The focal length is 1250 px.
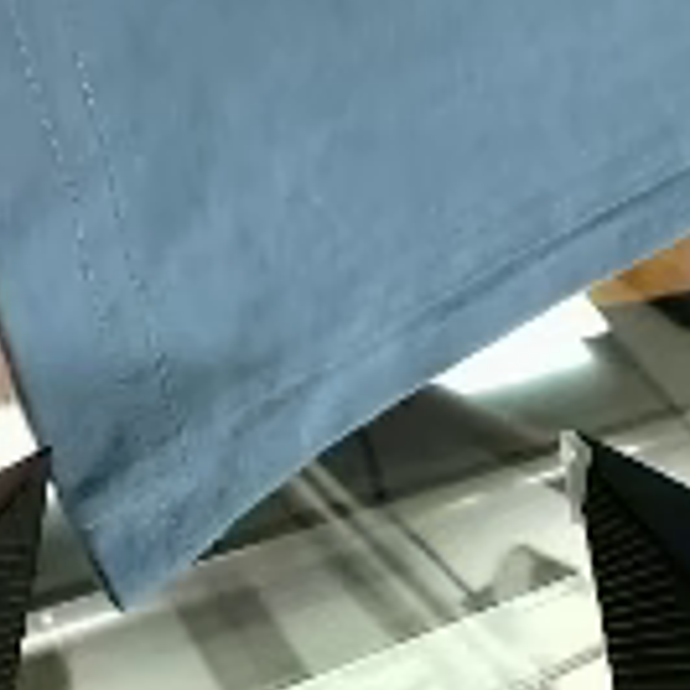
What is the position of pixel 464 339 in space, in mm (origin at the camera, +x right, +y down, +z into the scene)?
(26, -1, 279)

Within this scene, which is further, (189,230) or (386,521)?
(386,521)

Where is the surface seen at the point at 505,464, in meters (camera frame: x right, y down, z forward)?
(0.041, 0.030, 0.319)

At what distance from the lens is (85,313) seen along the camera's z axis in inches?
8.27

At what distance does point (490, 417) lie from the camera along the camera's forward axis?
0.303 meters

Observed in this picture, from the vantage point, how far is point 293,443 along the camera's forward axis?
26.2cm

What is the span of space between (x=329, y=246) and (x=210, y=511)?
0.206 feet

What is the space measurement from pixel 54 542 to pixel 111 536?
0.040ft

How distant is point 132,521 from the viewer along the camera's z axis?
0.246 meters

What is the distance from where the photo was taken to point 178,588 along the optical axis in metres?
0.269

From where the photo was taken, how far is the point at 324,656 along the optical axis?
31.8 cm

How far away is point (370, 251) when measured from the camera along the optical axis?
24.4 centimetres

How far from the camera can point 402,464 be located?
0.958 ft

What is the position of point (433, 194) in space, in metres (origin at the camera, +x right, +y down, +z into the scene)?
(0.017, -0.030, 0.245)

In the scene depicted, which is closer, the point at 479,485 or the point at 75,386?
the point at 75,386

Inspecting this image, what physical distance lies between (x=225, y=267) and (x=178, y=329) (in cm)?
1.4

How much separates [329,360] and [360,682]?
0.390ft

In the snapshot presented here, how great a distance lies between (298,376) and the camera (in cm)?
25.4

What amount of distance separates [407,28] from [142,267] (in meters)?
0.062

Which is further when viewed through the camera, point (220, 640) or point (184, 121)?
point (220, 640)

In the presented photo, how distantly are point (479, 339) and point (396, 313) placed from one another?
0.029 metres
